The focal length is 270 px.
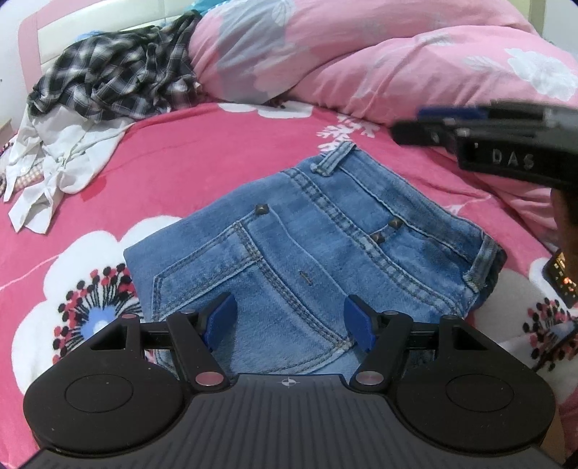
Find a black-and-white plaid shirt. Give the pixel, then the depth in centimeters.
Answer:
(115, 72), 37.9 centimeters

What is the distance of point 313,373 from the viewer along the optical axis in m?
0.134

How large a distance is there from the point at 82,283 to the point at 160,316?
0.426 feet

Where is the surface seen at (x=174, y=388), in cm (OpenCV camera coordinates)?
(-2.8, 3.7, 5.5)

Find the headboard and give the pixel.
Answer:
(75, 18)

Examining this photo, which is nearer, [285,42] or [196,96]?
[285,42]

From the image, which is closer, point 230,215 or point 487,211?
point 230,215

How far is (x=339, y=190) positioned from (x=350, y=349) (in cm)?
12.2

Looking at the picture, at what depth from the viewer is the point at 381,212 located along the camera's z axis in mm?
203

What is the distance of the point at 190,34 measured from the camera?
0.412 m

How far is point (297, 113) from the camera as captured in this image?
43.6 cm

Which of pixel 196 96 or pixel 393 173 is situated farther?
pixel 196 96

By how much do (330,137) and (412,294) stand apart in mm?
270

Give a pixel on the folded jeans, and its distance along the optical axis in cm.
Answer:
(318,253), 17.8 cm

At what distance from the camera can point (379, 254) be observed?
7.21 inches

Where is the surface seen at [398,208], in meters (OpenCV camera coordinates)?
(0.087, -0.022, 0.205)

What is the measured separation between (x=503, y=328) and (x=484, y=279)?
71mm

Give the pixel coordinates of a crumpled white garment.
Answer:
[61,158]

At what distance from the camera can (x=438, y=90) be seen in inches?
10.16

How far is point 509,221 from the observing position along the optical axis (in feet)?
0.841

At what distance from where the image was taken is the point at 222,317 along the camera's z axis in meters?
0.119

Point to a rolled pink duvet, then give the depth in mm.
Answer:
(397, 61), 276 mm
